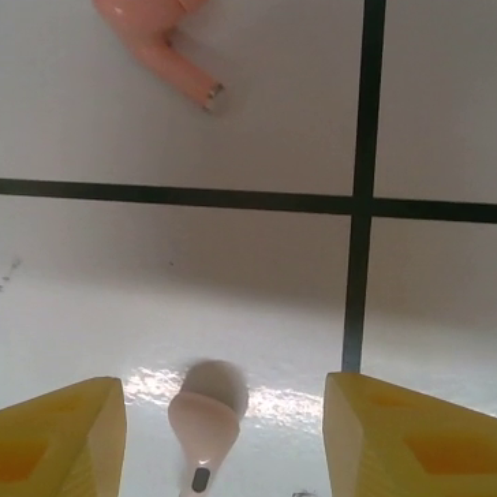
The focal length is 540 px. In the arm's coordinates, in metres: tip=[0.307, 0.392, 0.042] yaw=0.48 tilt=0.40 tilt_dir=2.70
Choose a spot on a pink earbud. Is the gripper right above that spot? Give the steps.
Pink earbud: pixel (144, 0)
Where the gripper would land: (252, 340)
Error right in the picture ≈ -0.016 m
Error up in the picture ≈ 0.070 m
Picture right, in the arm's axes = (cos(yaw), sin(yaw)) = (cos(0.48), sin(0.48)) = (0.887, 0.462)
Picture up, in the arm's axes = (-sin(yaw), cos(yaw)) = (-0.462, 0.887)
Move = error right × picture right + error up × picture up = -0.016 × (0.887, 0.462) + 0.070 × (-0.462, 0.887) = (-0.047, 0.055) m
New position = tip + move = (0.307, 0.392) + (-0.047, 0.055) = (0.260, 0.447) m
Length of the move = √((-0.047)² + 0.055²) = 0.072 m
Lined up (within 0.02 m)? 0.072 ≥ 0.02, so no
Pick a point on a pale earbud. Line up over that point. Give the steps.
Pale earbud: pixel (204, 423)
Where the gripper would land: (252, 340)
Error right in the picture ≈ -0.011 m
Error up in the picture ≈ -0.021 m
Picture right, in the arm's axes = (cos(yaw), sin(yaw)) = (cos(0.48), sin(0.48)) = (0.887, 0.462)
Picture up, in the arm's axes = (-sin(yaw), cos(yaw)) = (-0.462, 0.887)
Move = error right × picture right + error up × picture up = -0.011 × (0.887, 0.462) + (-0.021) × (-0.462, 0.887) = (0.000, -0.024) m
New position = tip + move = (0.307, 0.392) + (0.000, -0.024) = (0.307, 0.368) m
Length of the move = √(0.000² + (-0.024)²) = 0.024 m
Lined up already (within 0.02 m)? 0.024 ≥ 0.02, so no
